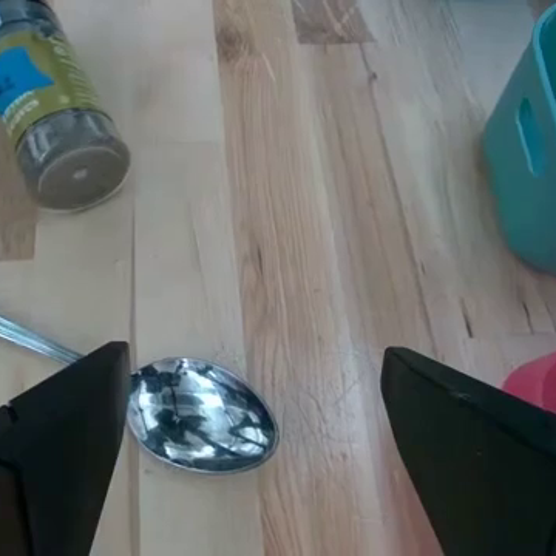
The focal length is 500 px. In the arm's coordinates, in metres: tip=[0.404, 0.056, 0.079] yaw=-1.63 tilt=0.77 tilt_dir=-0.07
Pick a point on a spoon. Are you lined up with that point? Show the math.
Spoon: pixel (181, 410)
Going straight down, the gripper lands at: (241, 415)
Gap right in the picture ≈ -0.021 m
Gap up in the picture ≈ 0.002 m
Picture right, in the arm's axes = (cos(yaw), sin(yaw)) = (cos(-1.63), sin(-1.63)) = (-0.059, -0.998)
Picture up, in the arm's axes = (-sin(yaw), cos(yaw)) = (0.998, -0.059)
Move = gap right × picture right + gap up × picture up = -0.021 × (-0.059, -0.998) + 0.002 × (0.998, -0.059) = (0.003, 0.021) m
New position = tip + move = (0.404, 0.056) + (0.003, 0.021) = (0.407, 0.077) m
Length of the move = √(0.003² + 0.021²) = 0.021 m
Lined up (within 0.02 m)? 0.021 ≥ 0.02, so no
